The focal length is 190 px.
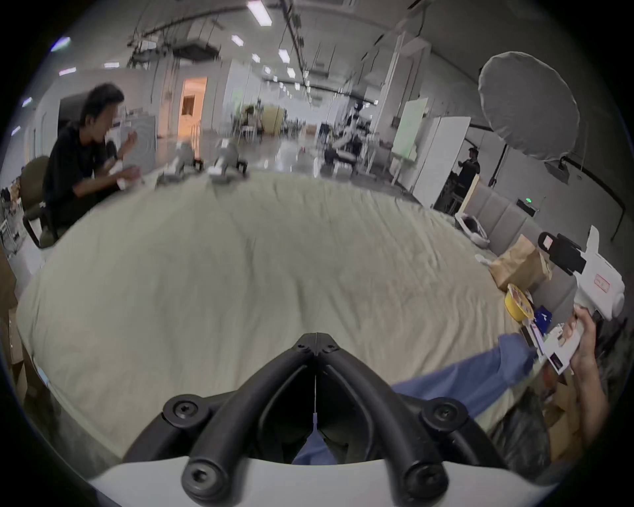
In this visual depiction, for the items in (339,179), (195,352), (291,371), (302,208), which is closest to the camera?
(291,371)

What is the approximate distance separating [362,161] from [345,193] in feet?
13.808

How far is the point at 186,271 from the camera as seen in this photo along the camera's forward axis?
27.6cm

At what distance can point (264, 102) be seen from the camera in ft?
15.936

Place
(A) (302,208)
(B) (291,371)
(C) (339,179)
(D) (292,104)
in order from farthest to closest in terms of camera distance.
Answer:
(D) (292,104), (C) (339,179), (A) (302,208), (B) (291,371)

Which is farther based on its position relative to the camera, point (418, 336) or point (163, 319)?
point (418, 336)

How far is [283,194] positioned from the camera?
633 millimetres

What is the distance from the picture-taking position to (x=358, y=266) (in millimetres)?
405

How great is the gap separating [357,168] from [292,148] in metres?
2.057

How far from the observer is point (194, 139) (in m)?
4.191

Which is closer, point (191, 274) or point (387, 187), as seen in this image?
point (191, 274)

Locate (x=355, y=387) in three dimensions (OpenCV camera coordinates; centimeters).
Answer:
(1.5, 5.3, 6.1)

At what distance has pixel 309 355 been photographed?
8.4 cm

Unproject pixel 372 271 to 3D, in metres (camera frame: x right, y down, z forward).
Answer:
(0.124, 0.038, 0.403)

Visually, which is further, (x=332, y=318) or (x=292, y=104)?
(x=292, y=104)

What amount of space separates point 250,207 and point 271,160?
131.77 inches

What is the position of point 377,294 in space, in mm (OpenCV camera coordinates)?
(119, 79, 351)

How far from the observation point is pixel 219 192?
1.804 ft

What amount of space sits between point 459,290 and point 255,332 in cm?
53.3

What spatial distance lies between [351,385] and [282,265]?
0.299 m

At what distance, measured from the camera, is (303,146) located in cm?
495.8

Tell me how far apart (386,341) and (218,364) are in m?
0.249

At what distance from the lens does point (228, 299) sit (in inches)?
10.31
